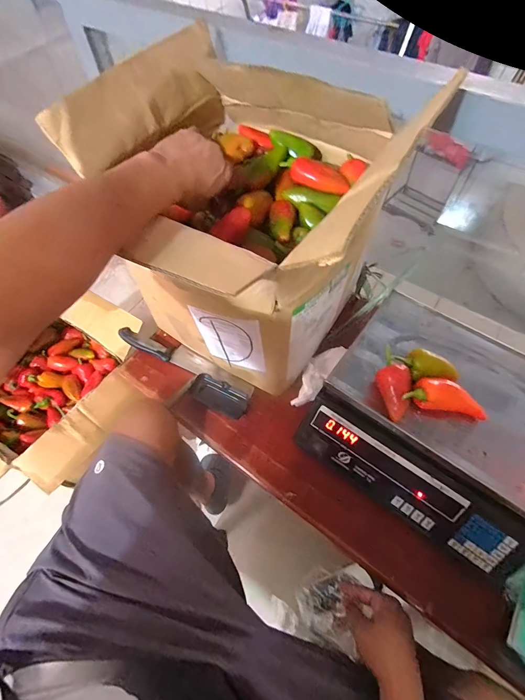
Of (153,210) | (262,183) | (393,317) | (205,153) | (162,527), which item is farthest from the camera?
(393,317)

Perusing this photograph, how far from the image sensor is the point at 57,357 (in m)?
0.90

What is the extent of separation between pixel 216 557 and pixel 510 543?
1.363ft

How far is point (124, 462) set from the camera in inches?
18.72

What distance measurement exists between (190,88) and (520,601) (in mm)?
853

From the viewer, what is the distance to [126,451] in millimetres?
483

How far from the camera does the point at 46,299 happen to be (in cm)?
25.6

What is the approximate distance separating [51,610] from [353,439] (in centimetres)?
44.2

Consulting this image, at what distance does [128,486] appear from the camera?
0.46 meters

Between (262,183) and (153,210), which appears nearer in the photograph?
(153,210)

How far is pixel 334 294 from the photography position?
0.51m

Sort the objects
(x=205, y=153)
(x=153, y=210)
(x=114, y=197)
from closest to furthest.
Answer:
(x=114, y=197) → (x=153, y=210) → (x=205, y=153)

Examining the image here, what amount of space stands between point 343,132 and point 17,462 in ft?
2.86

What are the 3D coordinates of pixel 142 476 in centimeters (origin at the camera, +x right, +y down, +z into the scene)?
(-16.7, 17.6, 46.4)

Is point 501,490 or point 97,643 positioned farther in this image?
point 501,490

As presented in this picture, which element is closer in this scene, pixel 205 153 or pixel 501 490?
pixel 205 153

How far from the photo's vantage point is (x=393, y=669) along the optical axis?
37.7cm

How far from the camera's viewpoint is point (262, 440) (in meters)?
0.58

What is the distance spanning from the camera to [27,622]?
1.258 ft

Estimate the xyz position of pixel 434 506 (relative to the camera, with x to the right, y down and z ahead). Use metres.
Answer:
(0.250, 0.228, 0.485)

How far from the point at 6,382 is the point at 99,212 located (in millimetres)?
798

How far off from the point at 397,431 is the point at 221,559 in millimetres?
341

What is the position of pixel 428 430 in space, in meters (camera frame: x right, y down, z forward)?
(0.240, 0.117, 0.483)
